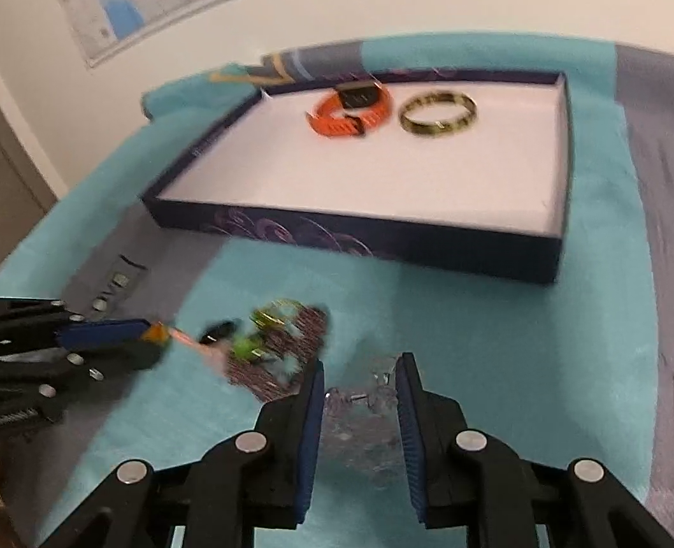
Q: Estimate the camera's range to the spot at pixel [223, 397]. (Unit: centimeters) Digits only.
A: 17.6
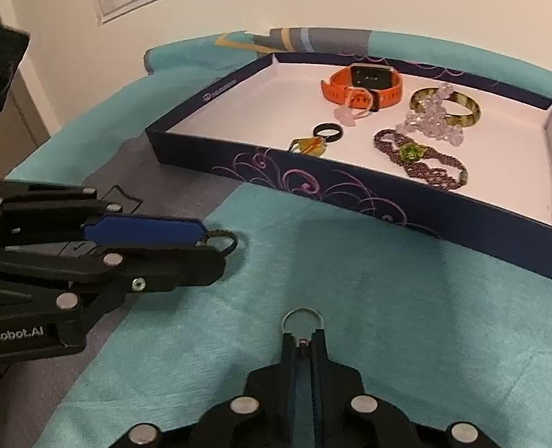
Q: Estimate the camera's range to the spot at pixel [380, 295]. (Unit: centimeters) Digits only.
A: 13.4
